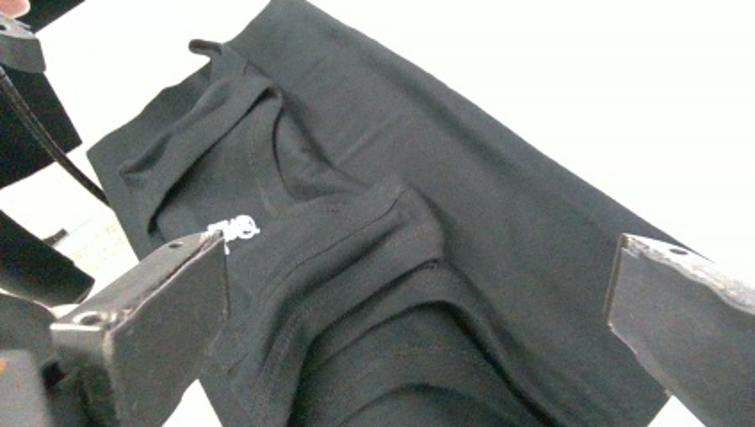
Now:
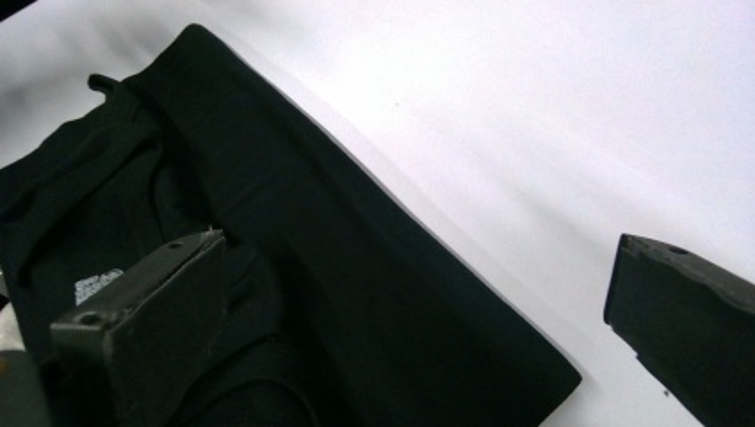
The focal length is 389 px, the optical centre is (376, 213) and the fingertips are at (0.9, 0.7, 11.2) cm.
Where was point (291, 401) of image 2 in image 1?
[456, 324]
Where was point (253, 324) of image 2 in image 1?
[412, 251]
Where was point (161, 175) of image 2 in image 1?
[282, 123]
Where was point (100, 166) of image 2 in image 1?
[226, 114]
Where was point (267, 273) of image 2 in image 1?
[418, 203]
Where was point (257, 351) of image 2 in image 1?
[415, 279]
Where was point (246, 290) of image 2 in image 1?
[397, 221]
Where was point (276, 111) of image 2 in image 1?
[383, 63]
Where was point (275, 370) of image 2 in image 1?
[443, 292]
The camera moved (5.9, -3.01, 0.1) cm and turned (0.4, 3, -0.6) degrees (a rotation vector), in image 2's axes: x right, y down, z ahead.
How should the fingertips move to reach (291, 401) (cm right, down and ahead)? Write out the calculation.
Same point in image 1: (456, 324)
Lens distortion: small
With the camera's turn undone = (456, 324) rotated by (-0.4, -3, 0.6) degrees = (434, 327)
Disparity in x = 434 - 291 = 143 px
Pixels from centre = 434 - 376 = 58 px
Depth = (focal length * move right - pixels from centre * move ahead) / disparity = (389 * 5.9 - 58 * 0.1) / 143 = (2295.1 - 5.8) / 143 = 2289.3 / 143 = 16.0 cm
Right of the camera = (x - centre x) * depth / focal length = (291 - 376) * 16.0 / 389 = -3.5 cm
Down from the camera = (y - centre y) * depth / focal length = (401 - 213) * 16.0 / 389 = 7.7 cm
From the fingertips = (right, down, depth) - fingertips = (-3.5, 7.7, 16.0) - (0.9, 0.7, 11.2) = (-4.4, 7.0, 4.8) cm
Between the fingers? no
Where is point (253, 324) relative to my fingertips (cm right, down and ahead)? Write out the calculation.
Same point in image 1: (412, 251)
Lens distortion: small
With the camera's turn undone = (412, 251) rotated by (-0.4, -3, 0.6) degrees = (391, 254)
Disparity in x = 391 - 253 = 138 px
Pixels from centre = 391 - 376 = 15 px
Depth = (focal length * move right - pixels from centre * move ahead) / disparity = (389 * 5.9 - 15 * 0.1) / 138 = (2295.1 - 1.5) / 138 = 2293.6 / 138 = 16.6 cm
Right of the camera = (x - centre x) * depth / focal length = (253 - 376) * 16.6 / 389 = -5.2 cm
Down from the camera = (y - centre y) * depth / focal length = (324 - 213) * 16.6 / 389 = 4.7 cm
From the fingertips = (right, down, depth) - fingertips = (-5.2, 4.7, 16.6) - (0.9, 0.7, 11.2) = (-6.1, 4.0, 5.4) cm
Between the fingers? no
